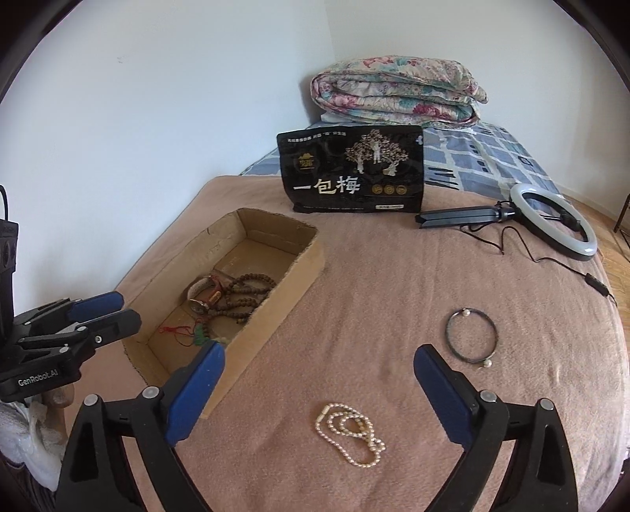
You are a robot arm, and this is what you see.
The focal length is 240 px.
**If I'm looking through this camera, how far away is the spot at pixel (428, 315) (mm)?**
255

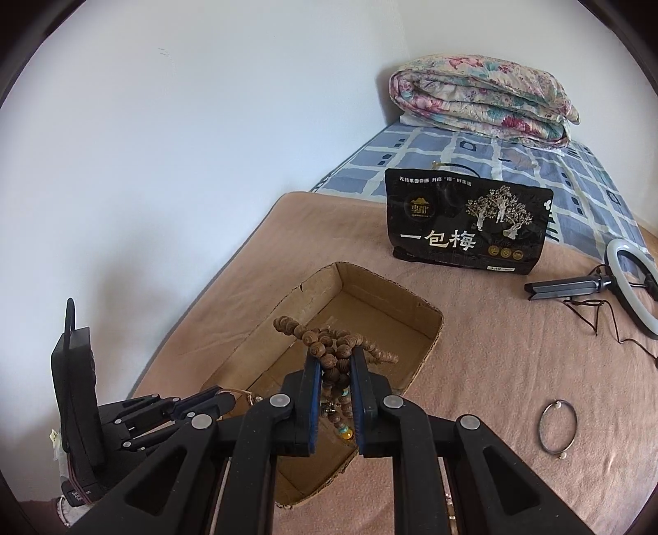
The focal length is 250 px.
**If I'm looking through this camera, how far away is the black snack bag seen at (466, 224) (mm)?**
304

